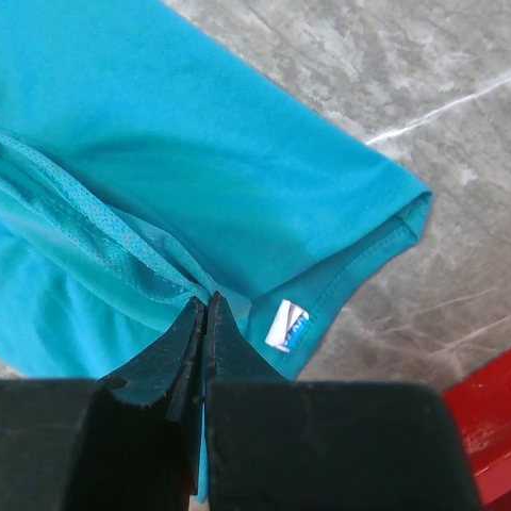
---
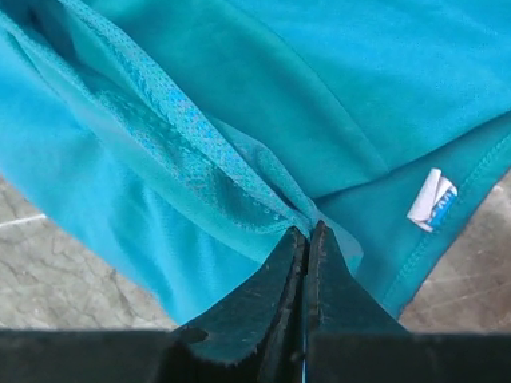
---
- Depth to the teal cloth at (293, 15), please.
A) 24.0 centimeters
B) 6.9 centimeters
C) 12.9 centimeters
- A
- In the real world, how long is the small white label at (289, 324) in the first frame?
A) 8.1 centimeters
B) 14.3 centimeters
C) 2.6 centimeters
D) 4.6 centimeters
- C
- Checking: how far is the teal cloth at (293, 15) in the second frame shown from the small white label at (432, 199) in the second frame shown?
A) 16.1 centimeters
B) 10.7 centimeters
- B
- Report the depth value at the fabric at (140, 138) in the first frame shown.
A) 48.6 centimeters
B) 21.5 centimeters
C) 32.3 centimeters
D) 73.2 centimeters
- B
